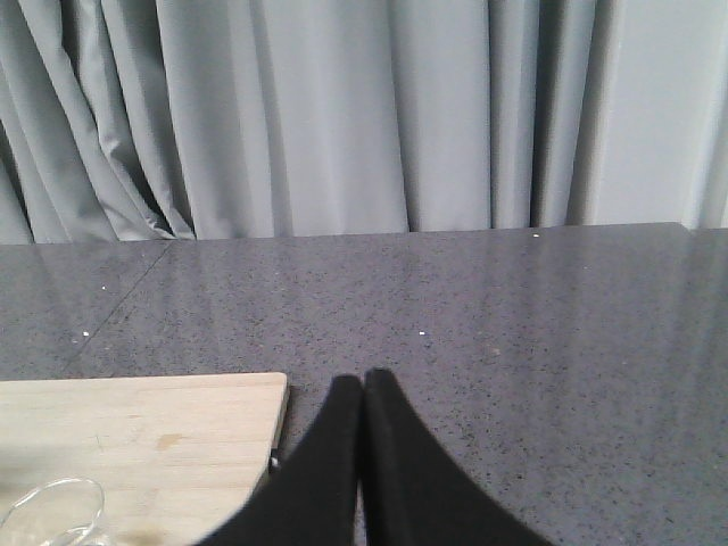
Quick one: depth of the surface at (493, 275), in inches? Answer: approx. 24.7 in
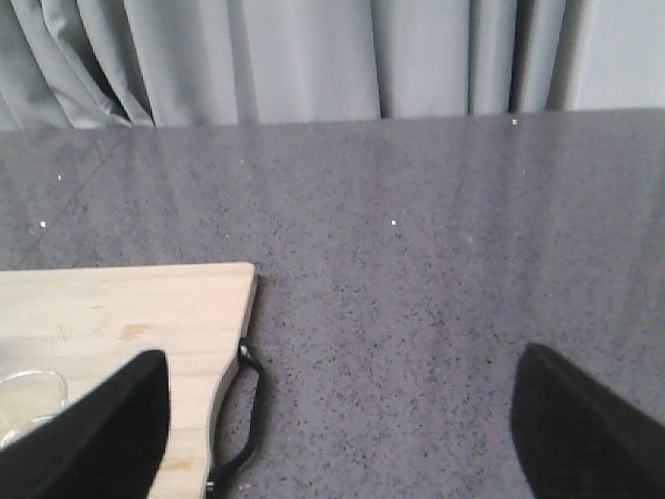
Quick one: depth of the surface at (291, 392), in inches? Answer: approx. 14.5 in
